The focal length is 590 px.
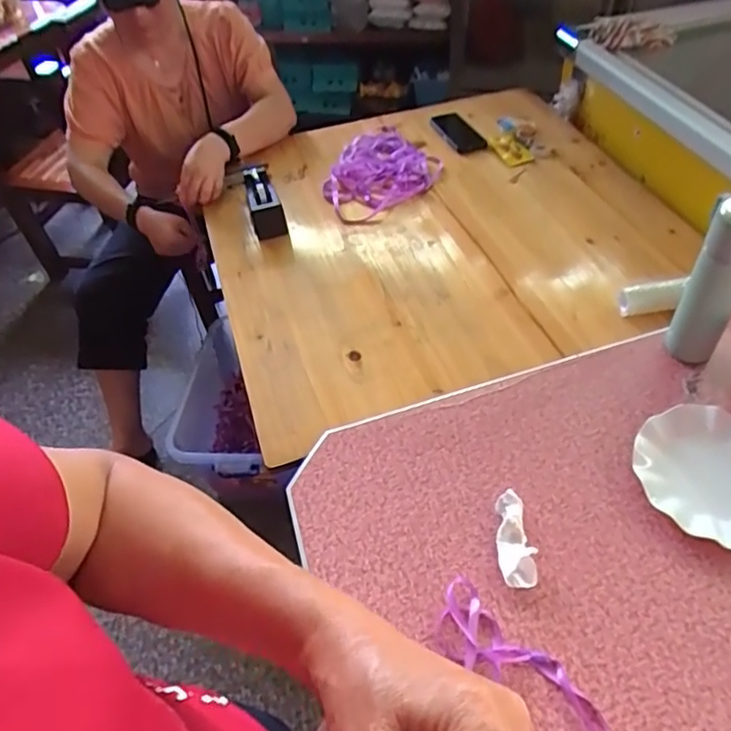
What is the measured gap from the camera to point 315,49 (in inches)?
79.61

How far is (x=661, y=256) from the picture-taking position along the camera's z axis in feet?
3.161

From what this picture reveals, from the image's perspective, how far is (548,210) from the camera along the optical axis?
41.90 inches

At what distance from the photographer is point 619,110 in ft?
3.657

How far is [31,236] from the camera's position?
225.7 centimetres

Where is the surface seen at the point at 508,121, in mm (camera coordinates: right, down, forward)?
(295, -501, 1173)

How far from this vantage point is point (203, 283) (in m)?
1.754

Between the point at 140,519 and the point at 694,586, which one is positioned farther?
the point at 694,586

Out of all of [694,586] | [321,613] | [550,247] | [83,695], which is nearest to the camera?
[83,695]

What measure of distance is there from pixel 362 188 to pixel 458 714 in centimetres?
106.8

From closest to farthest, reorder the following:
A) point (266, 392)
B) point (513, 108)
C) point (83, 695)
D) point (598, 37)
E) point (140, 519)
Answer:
point (83, 695)
point (140, 519)
point (266, 392)
point (598, 37)
point (513, 108)

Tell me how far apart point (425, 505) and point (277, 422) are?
26.4 centimetres

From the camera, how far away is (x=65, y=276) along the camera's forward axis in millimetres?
2044

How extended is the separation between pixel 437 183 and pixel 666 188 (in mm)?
448

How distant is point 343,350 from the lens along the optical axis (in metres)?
0.907

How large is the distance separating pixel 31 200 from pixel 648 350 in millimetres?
2156

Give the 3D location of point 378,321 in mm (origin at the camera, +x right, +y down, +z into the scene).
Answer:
(22, -71, 949)

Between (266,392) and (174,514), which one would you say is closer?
(174,514)

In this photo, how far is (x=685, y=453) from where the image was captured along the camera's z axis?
70.1cm

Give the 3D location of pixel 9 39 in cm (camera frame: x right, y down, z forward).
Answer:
(-123.1, -113.2, 208.7)

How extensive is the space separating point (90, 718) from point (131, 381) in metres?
1.768

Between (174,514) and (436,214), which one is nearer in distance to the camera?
(174,514)

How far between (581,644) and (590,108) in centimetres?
103.0
